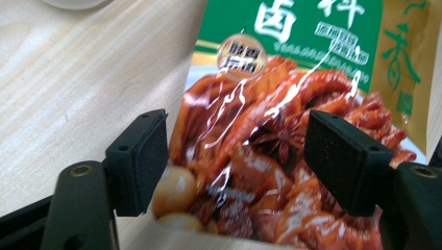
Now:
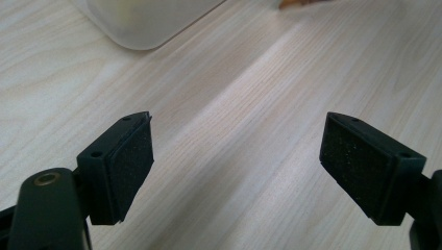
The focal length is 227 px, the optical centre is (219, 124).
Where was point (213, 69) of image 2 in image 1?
[172, 33]
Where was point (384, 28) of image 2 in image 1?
out of view
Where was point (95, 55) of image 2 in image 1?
[18, 17]
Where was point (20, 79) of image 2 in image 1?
out of view
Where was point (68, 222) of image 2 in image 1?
on the gripper
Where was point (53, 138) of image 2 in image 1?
out of view
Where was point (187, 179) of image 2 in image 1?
hidden
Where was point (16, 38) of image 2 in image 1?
out of view
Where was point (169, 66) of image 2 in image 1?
[117, 30]
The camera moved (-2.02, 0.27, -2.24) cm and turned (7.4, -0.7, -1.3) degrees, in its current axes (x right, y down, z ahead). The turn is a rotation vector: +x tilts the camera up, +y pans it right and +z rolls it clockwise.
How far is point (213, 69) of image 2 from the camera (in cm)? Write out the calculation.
In image 1: (172, 33)
Lens distortion: small
Without the rotation = (172, 33) rotated by (-7.4, 0.7, 1.3) degrees = (178, 65)
Parallax in x = 178 - 213 = -35 px
Pixels from centre = 178 - 219 = -41 px
Depth = (focal length × move right - pixels from centre × move ahead) / parallax = (227 × (-2.02) - (-41) × (-2.24)) / (-35) = (-458.54 - 91.84) / (-35) = -550.38 / (-35) = 15.7 cm
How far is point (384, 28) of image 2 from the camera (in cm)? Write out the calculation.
In image 1: out of view, so can't triangulate
Estimated depth ≈ 21.8 cm
